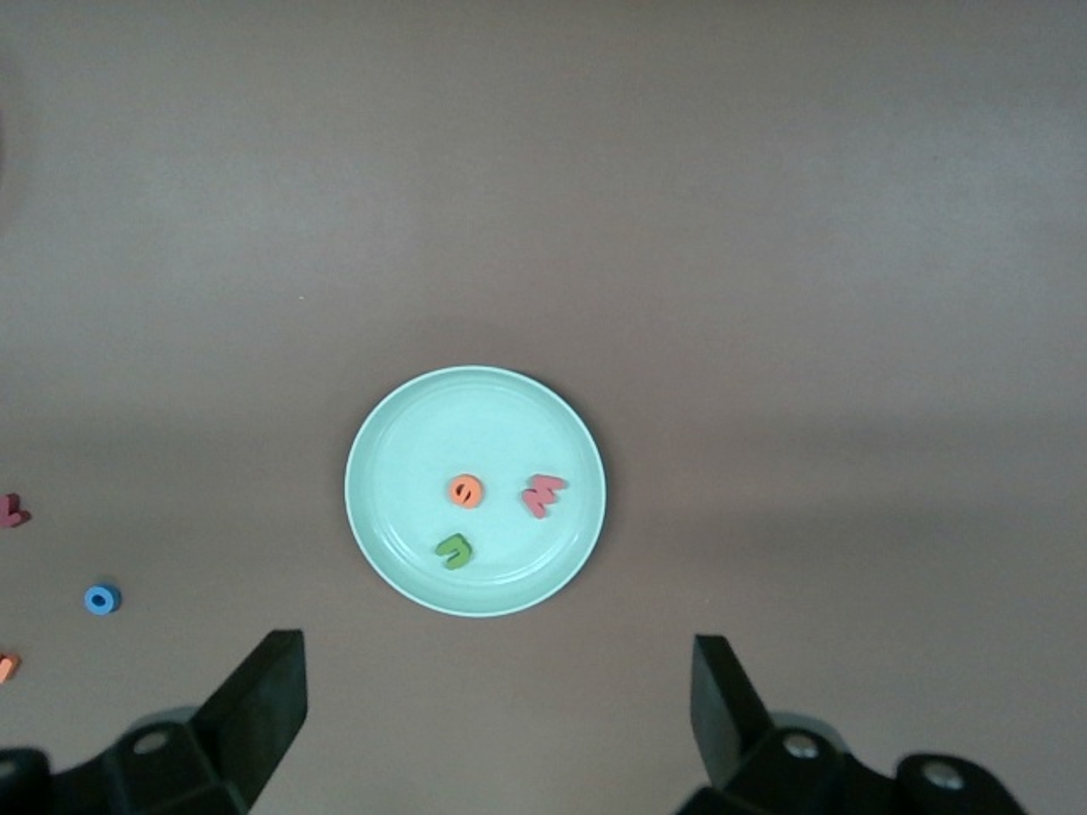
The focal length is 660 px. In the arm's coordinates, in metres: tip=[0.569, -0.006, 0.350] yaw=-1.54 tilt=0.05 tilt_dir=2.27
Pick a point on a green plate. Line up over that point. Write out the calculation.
Green plate: pixel (401, 459)
Spot straight below the gripper: (546, 423)
Gap right in the picture ≈ -0.113 m
Gap up in the picture ≈ -0.029 m
Picture right, in the arm's axes = (cos(yaw), sin(yaw)) = (cos(-1.54), sin(-1.54)) = (0.031, -1.000)
Picture up, in the arm's axes = (-sin(yaw), cos(yaw)) = (1.000, 0.031)
Move = gap right * picture right + gap up * picture up = -0.113 * (0.031, -1.000) + (-0.029) * (1.000, 0.031) = (-0.033, 0.112) m
New position = tip + move = (0.569, -0.006) + (-0.033, 0.112) = (0.536, 0.106) m
Length of the move = sqrt((-0.033)^2 + 0.112^2) = 0.117 m
Lined up to begin with (within 0.02 m)? 0.117 >= 0.02, so no
